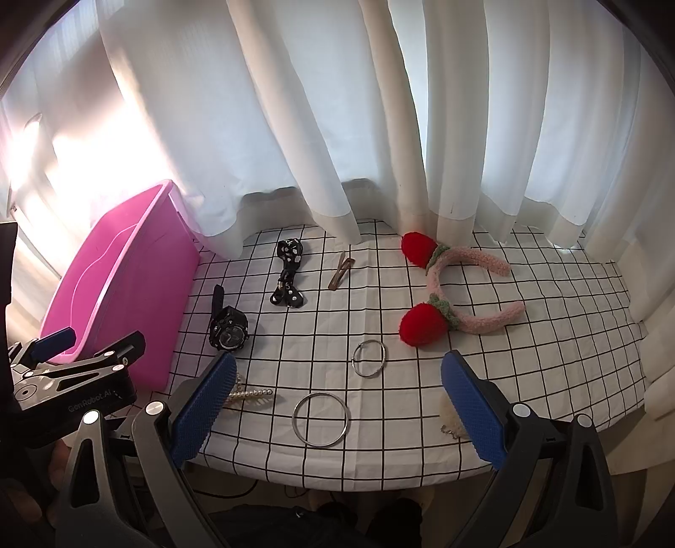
Out of the cream fluffy charm at (449, 415) and the strawberry headband at (434, 281), which one is the farther away? the strawberry headband
Out of the brown hair clip at (341, 271) and the empty pink bin at (114, 291), which one is the farther away? the brown hair clip
Out of the black dotted bow at (289, 278) and the black watch at (228, 329), which one is the farther away? the black dotted bow
Out of point (490, 321) and point (384, 66), which one is the farther away? point (490, 321)
Out of point (518, 135) and point (160, 400), which one is the farther away? point (160, 400)
